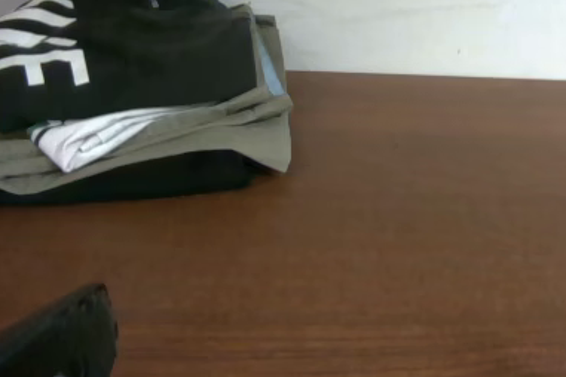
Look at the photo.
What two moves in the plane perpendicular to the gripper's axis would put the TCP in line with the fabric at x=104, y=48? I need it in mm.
left 216 millimeters, then down 43 millimeters
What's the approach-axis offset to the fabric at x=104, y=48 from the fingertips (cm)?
approx. 33.8 centimeters
